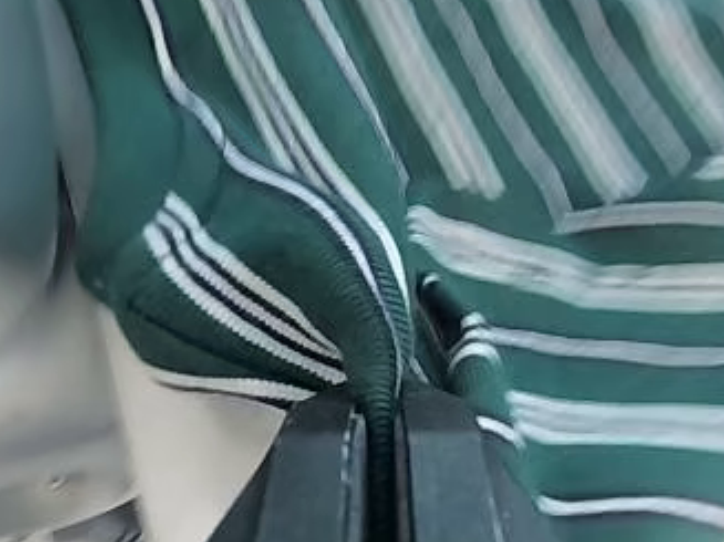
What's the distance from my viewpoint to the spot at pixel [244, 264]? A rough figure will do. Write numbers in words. Four inches
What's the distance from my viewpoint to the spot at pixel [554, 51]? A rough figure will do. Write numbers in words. Seven inches
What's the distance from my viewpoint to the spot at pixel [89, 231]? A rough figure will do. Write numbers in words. Five inches
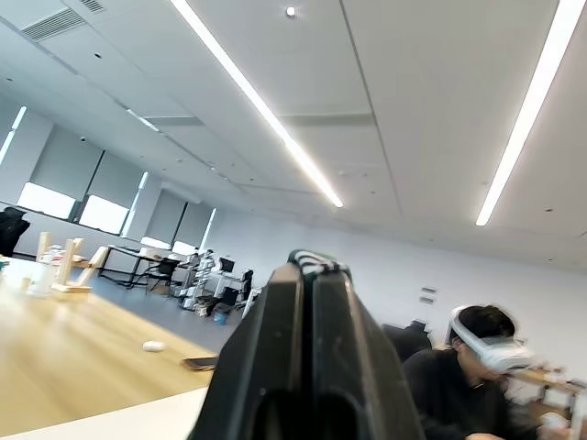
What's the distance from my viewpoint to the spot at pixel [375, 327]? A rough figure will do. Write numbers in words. Three inches
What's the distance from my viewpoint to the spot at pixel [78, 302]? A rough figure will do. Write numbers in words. Forty-one inches
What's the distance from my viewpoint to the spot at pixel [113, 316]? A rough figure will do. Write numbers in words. Forty inches
